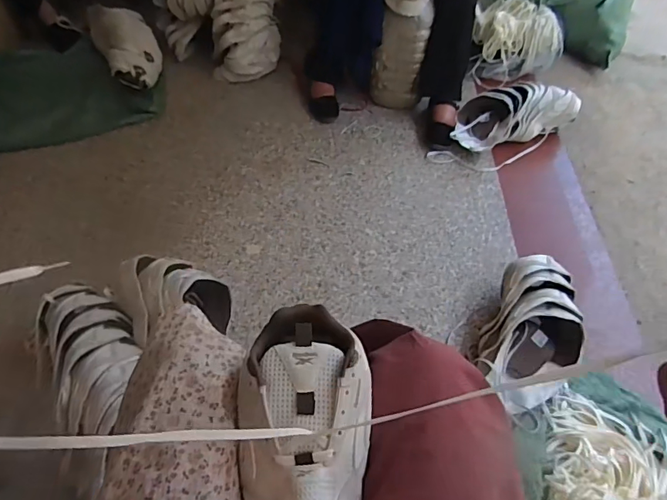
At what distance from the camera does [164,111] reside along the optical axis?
1514 millimetres

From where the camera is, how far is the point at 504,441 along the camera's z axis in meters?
0.509

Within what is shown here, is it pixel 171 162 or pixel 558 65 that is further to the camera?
pixel 558 65

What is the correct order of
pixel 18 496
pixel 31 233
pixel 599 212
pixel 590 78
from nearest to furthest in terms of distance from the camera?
pixel 18 496 < pixel 31 233 < pixel 599 212 < pixel 590 78

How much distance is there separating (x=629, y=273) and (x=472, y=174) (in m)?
0.465

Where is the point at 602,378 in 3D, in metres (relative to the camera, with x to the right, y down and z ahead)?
(0.520, 0.249, 0.895)

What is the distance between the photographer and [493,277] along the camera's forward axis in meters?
1.077

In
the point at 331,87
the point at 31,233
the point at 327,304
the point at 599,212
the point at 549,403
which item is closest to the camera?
the point at 549,403

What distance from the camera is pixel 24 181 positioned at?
4.184 ft

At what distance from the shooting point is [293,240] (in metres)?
1.142

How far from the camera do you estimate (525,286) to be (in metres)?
0.912

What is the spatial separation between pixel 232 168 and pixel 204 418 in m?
0.986

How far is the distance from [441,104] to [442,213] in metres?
0.411

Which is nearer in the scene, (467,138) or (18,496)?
(18,496)

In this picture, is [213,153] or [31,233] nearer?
[31,233]

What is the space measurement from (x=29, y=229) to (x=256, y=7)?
98.0cm

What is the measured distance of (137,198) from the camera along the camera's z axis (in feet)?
4.040

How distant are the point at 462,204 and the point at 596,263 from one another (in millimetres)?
371

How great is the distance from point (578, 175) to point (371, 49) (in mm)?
720

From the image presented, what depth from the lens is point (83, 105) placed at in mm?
1473

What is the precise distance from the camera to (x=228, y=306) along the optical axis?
3.209 feet

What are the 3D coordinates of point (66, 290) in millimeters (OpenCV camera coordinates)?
(-524, 79, 916)

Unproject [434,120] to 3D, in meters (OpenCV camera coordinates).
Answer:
(0.309, -0.395, 1.418)
